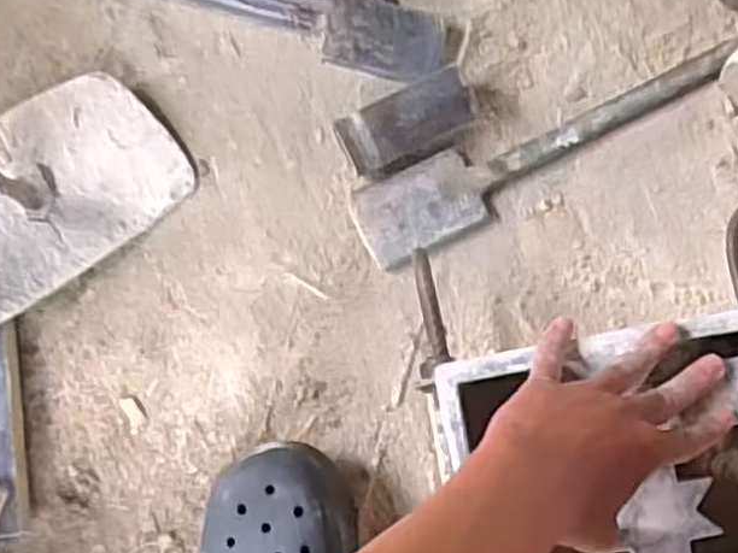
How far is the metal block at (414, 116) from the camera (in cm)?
64.6
